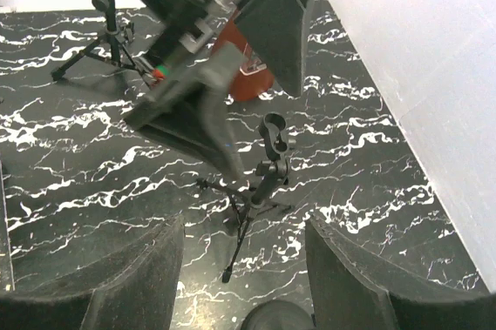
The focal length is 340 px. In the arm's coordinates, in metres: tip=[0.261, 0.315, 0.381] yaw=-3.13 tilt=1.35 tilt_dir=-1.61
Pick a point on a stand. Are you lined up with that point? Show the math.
Stand: pixel (257, 204)
Going straight down, the gripper lands at: (180, 311)
Offset right in the picture ≈ 0.077 m
Offset up in the picture ≈ 0.121 m
Picture right, in the arm's axes = (cos(yaw), sin(yaw)) = (cos(-3.13), sin(-3.13)) = (-1.000, -0.012)
Picture up, in the arm's axes = (-sin(yaw), cos(yaw)) = (0.012, -1.000)
Move = offset right · picture right + offset up · picture up = 0.077 · (-1.000, -0.012) + 0.121 · (0.012, -1.000) = (-0.076, -0.122) m
New position = tip + move = (0.261, 0.315) + (-0.076, -0.122) = (0.185, 0.193) m
Length of the move = √((-0.076)² + (-0.122)²) = 0.144 m
Lined up (within 0.02 m)? 0.144 ≥ 0.02, so no
